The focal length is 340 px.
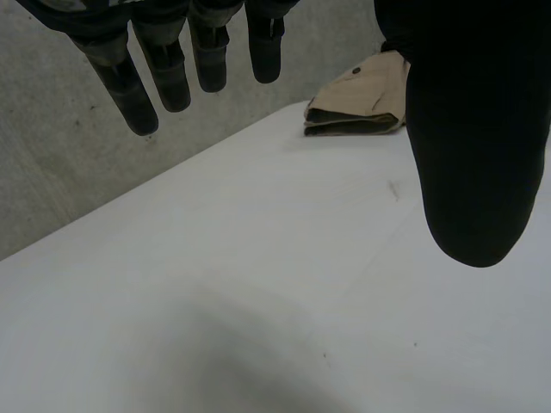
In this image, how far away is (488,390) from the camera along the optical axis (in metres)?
0.183

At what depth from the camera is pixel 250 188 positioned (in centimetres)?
51.2

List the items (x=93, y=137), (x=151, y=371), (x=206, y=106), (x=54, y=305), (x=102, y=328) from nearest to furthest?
(x=151, y=371) < (x=102, y=328) < (x=54, y=305) < (x=93, y=137) < (x=206, y=106)

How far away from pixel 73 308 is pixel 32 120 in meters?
0.366

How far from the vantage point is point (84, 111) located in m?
0.603

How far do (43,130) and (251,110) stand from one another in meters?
0.473

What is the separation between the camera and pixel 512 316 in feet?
0.713

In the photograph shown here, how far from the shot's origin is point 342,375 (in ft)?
0.701

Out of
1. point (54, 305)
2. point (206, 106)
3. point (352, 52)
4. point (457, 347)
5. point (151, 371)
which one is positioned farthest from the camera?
point (352, 52)

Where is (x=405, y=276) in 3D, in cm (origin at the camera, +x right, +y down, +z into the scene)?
(10.5, 5.5, 27.3)

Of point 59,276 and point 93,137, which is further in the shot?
point 93,137

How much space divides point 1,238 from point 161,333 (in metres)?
0.434

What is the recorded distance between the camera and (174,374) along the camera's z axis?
0.250 m

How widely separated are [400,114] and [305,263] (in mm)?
332

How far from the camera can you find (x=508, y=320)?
8.47 inches

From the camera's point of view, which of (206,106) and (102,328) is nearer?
(102,328)

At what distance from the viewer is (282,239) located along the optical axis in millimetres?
367

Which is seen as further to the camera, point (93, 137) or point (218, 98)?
point (218, 98)

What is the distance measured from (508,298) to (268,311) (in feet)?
0.574

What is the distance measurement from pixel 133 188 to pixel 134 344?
46.2cm

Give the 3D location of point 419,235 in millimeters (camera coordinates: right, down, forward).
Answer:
(132, 24, 311)

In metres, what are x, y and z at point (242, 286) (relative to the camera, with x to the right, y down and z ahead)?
(-0.032, 0.073, 0.317)

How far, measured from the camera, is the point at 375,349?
0.223m
